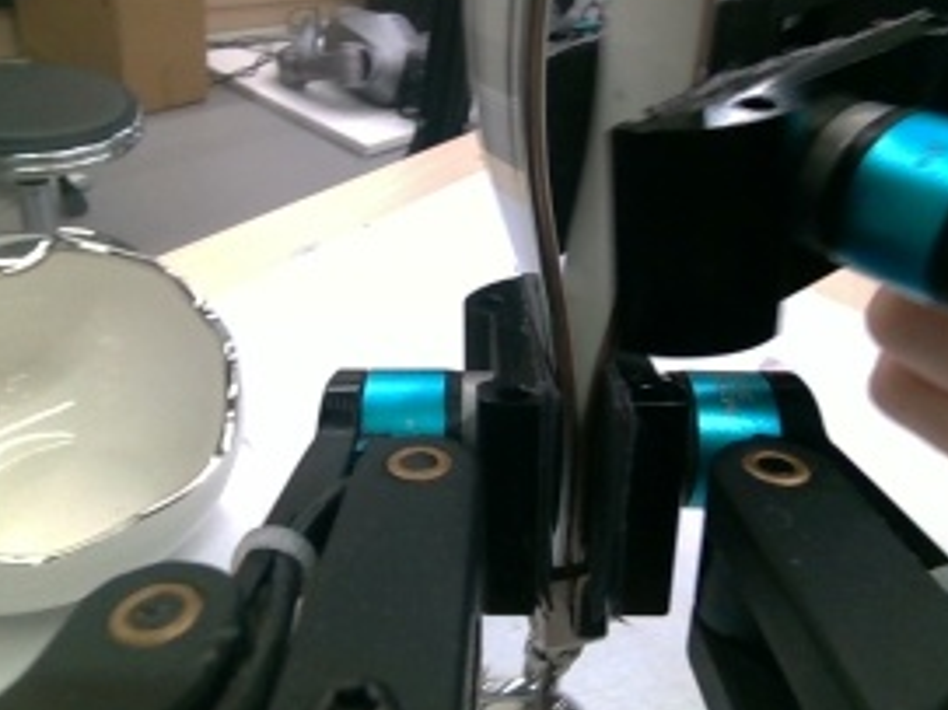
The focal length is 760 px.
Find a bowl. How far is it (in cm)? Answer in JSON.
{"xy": [15, 407], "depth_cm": 29.8}
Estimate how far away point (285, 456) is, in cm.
36.4
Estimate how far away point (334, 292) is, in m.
0.484
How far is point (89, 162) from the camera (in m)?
1.059
